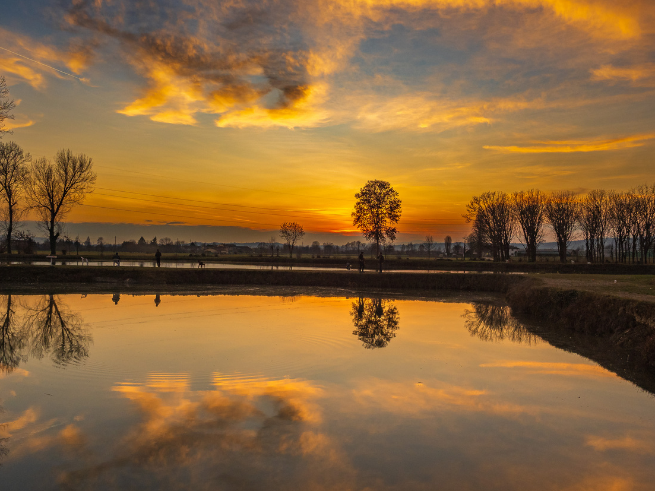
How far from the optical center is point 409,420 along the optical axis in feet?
30.0

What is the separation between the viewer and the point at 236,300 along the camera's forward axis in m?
28.0

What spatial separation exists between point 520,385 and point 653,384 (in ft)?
12.2

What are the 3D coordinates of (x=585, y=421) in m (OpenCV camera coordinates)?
(5.16, 3.54, 9.35)

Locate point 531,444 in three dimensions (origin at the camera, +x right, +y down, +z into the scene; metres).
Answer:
(3.51, 3.45, 8.07)

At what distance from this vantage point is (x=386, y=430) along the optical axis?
865cm

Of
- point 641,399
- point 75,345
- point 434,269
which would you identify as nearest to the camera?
point 641,399

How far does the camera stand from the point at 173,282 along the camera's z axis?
1465 inches

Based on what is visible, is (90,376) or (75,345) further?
(75,345)

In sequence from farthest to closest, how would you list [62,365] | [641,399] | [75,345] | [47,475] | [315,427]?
[75,345] → [62,365] → [641,399] → [315,427] → [47,475]

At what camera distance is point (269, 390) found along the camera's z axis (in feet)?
35.2

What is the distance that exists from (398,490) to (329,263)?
5487 cm

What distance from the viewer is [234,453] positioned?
24.5ft

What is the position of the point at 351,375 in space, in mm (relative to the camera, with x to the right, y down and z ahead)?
(637, 3377, 12262)

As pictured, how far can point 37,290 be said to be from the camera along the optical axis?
31410 millimetres

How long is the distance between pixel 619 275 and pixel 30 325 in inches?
1863

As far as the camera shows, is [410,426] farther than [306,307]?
No

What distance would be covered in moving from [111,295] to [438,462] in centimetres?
2660

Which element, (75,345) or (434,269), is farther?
(434,269)

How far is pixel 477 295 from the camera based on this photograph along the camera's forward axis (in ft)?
114

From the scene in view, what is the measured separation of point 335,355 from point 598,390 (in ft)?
23.2

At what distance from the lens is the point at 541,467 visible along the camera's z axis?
7.23m

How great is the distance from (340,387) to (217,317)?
11.0 metres
